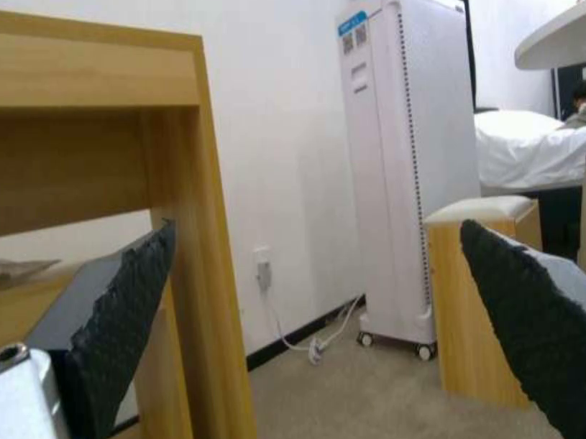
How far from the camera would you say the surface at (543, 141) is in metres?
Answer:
1.94m
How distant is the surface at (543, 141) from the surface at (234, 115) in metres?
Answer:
1.69m
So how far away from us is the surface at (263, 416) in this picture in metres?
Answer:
1.17m
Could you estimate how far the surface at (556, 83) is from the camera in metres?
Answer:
4.45m
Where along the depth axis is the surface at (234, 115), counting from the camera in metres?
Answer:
1.56m
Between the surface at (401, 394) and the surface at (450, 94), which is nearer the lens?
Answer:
The surface at (401, 394)
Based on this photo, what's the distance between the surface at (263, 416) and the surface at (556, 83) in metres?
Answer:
5.06m
